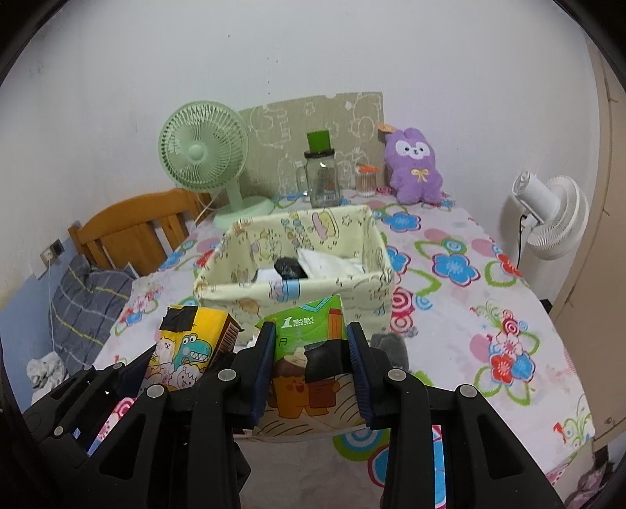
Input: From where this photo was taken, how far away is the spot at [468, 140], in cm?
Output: 53.0
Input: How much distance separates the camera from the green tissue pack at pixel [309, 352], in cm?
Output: 10.2
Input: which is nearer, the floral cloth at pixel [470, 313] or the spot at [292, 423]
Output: spot at [292, 423]
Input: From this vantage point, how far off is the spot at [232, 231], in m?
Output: 0.317
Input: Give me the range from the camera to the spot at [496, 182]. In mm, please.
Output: 585
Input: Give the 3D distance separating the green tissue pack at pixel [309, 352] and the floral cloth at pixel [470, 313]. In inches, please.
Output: 9.9
